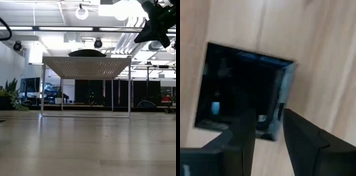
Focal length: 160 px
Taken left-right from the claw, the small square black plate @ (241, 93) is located 2.2 centimeters left.
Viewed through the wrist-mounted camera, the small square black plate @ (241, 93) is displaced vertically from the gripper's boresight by 1.0 centimeters up.
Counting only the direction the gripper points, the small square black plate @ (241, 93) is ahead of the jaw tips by 2.0 centimeters.
